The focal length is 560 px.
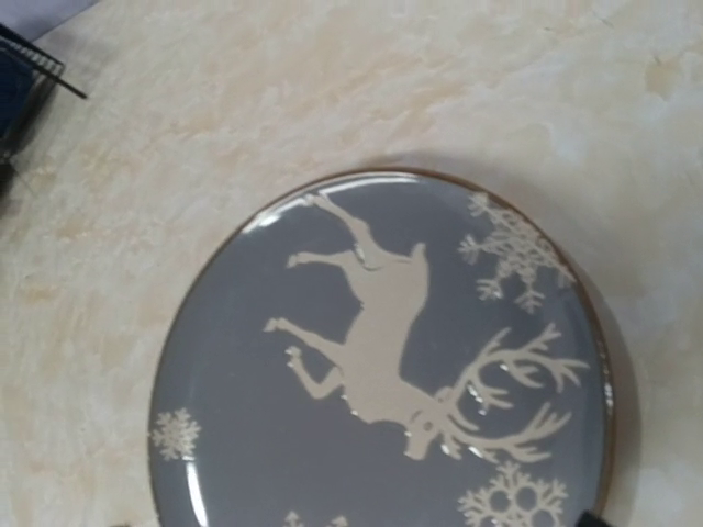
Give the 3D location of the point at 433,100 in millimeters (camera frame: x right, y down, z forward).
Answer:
(43, -81, 271)

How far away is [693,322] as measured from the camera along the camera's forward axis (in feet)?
0.594

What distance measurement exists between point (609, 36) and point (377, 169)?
0.409ft

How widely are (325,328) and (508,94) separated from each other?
137 millimetres

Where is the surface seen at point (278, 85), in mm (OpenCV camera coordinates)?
(-42, -110, 334)

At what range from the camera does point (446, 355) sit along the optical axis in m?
0.215

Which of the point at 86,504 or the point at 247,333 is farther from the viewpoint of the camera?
the point at 86,504

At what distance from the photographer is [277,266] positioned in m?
0.265

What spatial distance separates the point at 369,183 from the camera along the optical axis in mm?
244

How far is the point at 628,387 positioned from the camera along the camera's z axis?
0.186 m

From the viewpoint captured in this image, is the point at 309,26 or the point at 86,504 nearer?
the point at 86,504

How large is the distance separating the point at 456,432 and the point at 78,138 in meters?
0.404

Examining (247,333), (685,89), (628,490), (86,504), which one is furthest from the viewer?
(86,504)

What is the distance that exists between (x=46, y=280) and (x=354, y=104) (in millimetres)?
276

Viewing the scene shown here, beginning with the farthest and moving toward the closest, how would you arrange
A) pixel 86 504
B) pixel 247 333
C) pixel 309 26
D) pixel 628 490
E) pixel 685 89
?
pixel 309 26
pixel 86 504
pixel 247 333
pixel 685 89
pixel 628 490

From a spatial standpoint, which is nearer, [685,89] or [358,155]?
[685,89]

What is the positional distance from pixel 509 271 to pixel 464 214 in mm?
30

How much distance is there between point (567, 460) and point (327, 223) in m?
0.143

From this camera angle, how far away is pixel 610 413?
16.7 centimetres

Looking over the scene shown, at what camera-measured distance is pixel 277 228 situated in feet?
0.871

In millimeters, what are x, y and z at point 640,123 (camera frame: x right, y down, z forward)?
(122, -58, 213)

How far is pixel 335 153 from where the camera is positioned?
0.292 meters

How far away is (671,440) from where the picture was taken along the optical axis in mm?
173
